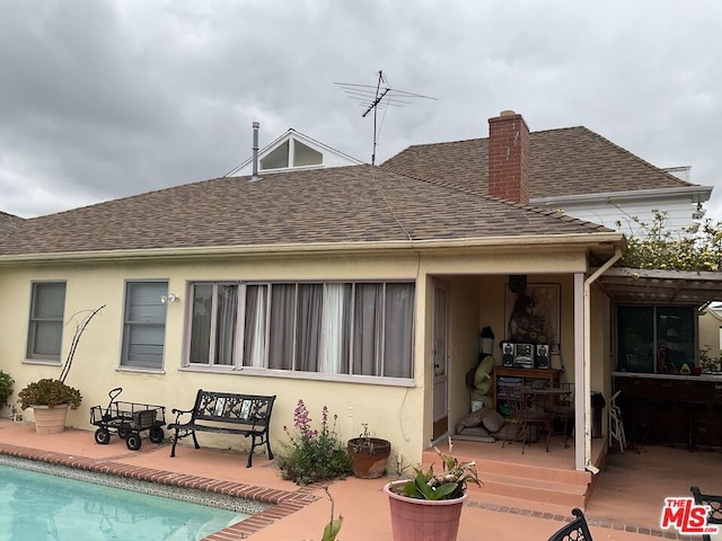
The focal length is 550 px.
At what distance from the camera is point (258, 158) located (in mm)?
13000

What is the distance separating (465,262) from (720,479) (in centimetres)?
443

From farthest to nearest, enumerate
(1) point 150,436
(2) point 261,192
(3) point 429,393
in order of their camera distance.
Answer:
(2) point 261,192 → (1) point 150,436 → (3) point 429,393

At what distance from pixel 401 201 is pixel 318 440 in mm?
3929

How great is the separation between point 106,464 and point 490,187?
7.15 m

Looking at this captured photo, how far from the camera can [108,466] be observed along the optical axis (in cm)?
703

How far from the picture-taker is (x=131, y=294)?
9391 mm

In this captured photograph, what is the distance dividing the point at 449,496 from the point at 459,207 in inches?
176

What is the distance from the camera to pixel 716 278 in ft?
19.8

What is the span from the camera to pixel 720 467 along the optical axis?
25.9 feet

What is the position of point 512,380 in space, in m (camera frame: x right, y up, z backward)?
(2.42, -1.75, -8.74)

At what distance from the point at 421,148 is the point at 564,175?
15.8 ft

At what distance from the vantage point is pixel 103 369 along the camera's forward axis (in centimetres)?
939

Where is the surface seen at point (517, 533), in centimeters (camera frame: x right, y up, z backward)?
(144, -242, -505)

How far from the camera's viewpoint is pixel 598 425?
8.45 meters

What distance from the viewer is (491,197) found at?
8109mm

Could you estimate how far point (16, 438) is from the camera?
8.49 metres

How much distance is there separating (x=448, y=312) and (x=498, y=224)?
5.66 feet

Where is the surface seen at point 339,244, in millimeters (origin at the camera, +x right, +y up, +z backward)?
(-292, 352, -7289)

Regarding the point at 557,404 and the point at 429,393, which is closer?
the point at 429,393

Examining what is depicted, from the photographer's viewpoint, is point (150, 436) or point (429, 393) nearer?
point (429, 393)

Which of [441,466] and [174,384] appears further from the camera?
[174,384]

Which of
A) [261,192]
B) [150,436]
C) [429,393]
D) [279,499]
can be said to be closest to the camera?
[279,499]
